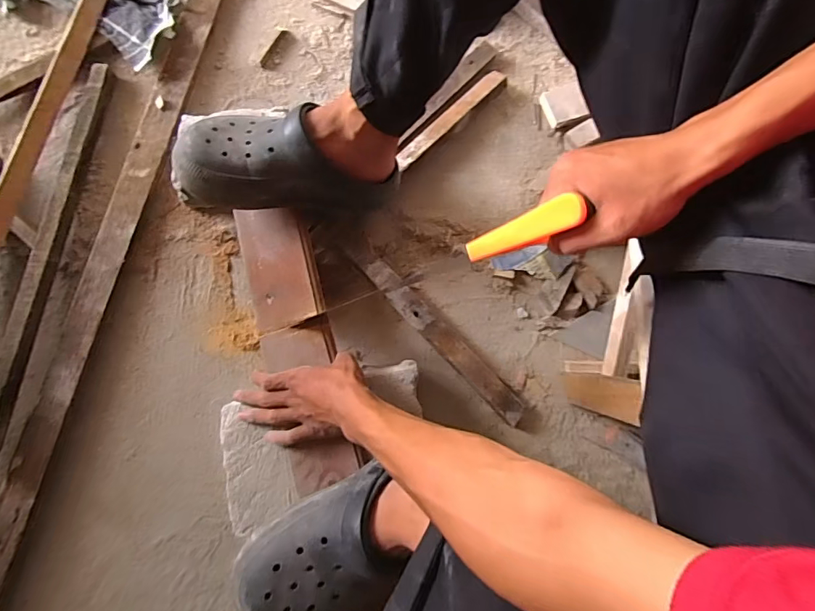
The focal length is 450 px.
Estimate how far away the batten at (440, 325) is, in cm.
62.8
